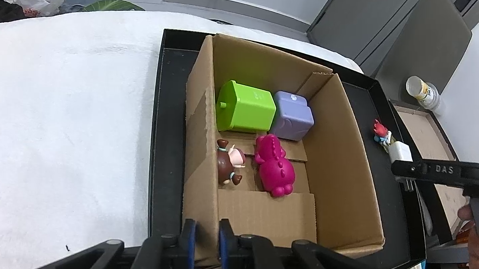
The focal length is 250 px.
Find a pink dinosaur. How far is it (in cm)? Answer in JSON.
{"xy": [275, 167], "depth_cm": 24.7}
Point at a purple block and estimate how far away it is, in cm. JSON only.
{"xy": [293, 120], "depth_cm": 26.7}
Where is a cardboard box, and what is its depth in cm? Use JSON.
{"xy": [342, 157], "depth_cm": 24.0}
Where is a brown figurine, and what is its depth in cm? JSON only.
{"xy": [229, 167], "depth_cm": 24.0}
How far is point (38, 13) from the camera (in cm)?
75.6
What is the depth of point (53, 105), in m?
0.25
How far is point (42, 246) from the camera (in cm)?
18.7
